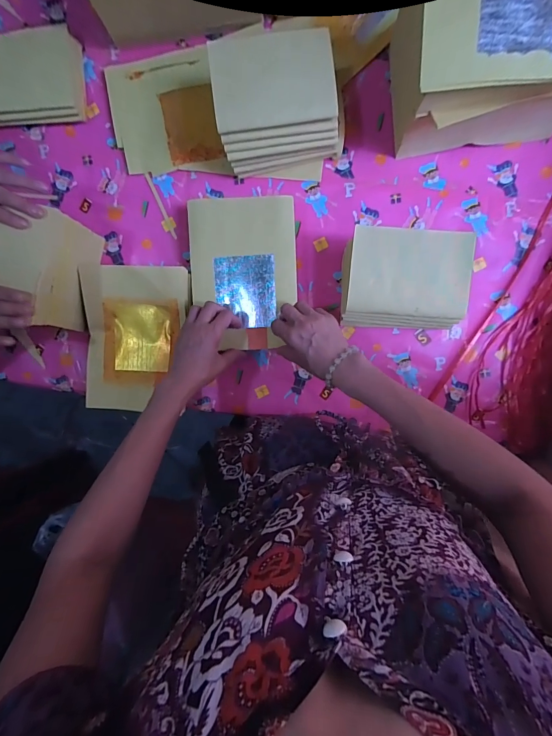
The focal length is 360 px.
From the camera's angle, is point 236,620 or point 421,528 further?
point 421,528

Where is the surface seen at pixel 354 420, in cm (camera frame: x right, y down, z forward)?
(13.1, 8.7, 59.7)

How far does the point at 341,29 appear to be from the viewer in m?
0.536

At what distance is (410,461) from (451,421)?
2.36 inches

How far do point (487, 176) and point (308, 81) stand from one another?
309 mm

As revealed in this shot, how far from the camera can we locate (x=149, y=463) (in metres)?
0.410

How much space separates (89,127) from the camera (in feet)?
1.869

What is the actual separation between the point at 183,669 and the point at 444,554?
0.167m

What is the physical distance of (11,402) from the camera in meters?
1.418

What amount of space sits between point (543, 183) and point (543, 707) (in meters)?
0.655

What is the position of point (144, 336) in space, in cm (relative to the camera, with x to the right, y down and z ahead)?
(-21.0, -5.1, 57.2)

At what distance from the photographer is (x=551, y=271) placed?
0.553m

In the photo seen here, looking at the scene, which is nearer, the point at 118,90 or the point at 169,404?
the point at 169,404

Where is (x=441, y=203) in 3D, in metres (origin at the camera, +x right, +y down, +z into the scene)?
(0.259, -0.257, 0.559)

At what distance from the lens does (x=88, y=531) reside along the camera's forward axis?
34.3 centimetres

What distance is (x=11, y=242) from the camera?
466 mm

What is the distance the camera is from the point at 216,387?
60.4 cm

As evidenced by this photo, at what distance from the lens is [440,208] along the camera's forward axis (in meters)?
0.561

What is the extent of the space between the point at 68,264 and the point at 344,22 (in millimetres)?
546

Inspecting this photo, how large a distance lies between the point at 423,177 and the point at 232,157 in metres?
0.298

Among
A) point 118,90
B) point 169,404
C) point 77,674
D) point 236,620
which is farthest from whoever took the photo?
point 118,90

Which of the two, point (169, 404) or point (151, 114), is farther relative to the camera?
point (151, 114)

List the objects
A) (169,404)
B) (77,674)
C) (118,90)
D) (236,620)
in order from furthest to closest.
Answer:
1. (118,90)
2. (169,404)
3. (77,674)
4. (236,620)
